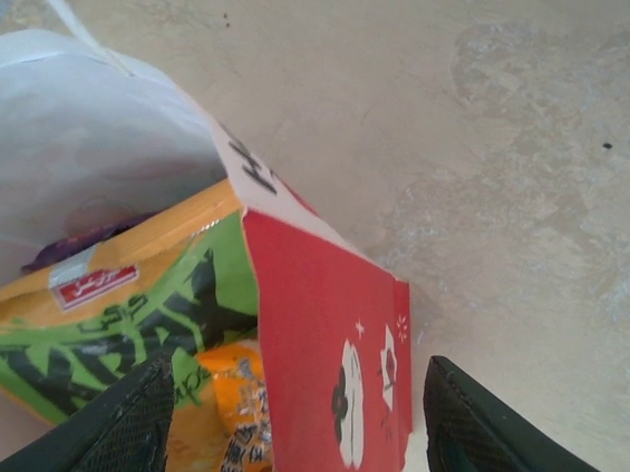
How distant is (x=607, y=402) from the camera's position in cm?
30.2

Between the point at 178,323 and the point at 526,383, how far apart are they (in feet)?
0.837

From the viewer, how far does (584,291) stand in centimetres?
31.4

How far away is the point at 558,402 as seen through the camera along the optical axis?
307mm

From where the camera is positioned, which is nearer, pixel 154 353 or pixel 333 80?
pixel 154 353

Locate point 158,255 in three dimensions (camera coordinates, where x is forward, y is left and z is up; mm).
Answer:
(160, 58, -7)

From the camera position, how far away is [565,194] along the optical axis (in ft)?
1.069

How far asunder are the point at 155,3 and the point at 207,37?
7.7 centimetres

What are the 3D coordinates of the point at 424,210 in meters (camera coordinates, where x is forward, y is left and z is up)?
(0.346, -0.085, 0.020)

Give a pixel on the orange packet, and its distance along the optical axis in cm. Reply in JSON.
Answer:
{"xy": [109, 321], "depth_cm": 16.9}

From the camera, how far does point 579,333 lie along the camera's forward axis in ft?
1.021

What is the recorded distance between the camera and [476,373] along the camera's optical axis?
32.1 centimetres

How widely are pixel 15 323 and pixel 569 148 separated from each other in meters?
0.360

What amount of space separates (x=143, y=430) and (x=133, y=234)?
0.097 m

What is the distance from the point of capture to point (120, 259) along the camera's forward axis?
157 mm

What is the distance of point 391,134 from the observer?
1.182ft

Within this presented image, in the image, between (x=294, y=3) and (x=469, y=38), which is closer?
(x=469, y=38)

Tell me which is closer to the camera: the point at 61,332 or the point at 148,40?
the point at 61,332
